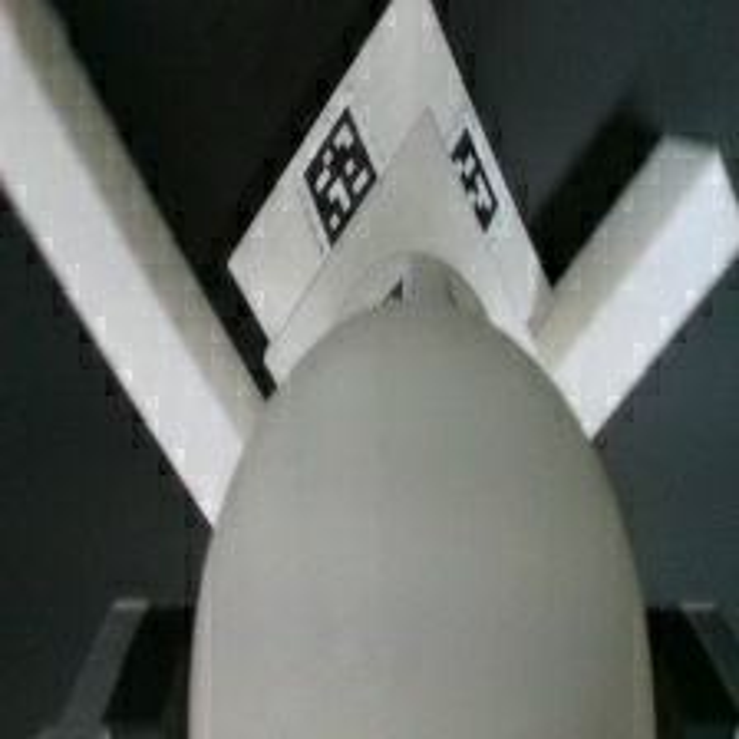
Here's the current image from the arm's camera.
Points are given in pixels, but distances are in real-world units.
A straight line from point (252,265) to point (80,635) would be 12.1 centimeters long.
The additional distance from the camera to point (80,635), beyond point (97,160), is 5.9 centimeters.
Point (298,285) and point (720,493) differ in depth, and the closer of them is point (298,285).
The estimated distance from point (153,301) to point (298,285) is 4.7 centimeters.
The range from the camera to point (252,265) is 18.6 centimeters.
